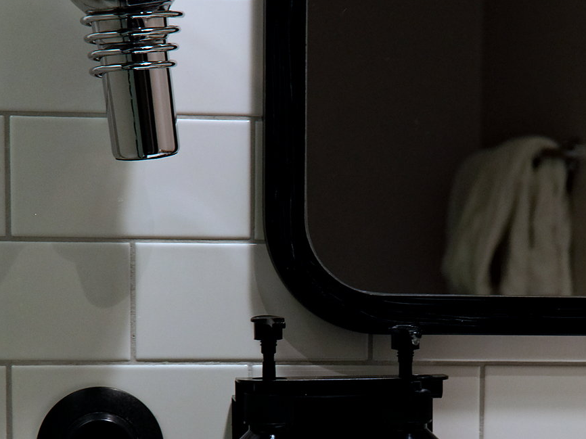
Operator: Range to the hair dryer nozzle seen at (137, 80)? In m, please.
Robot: 1.15 m
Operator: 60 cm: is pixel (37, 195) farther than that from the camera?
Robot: yes
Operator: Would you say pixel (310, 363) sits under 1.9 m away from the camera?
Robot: yes
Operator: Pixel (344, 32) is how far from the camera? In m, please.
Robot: 1.23 m
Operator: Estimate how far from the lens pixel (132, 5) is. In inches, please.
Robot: 45 in
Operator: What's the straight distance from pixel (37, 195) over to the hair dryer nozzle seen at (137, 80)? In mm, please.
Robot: 116 mm
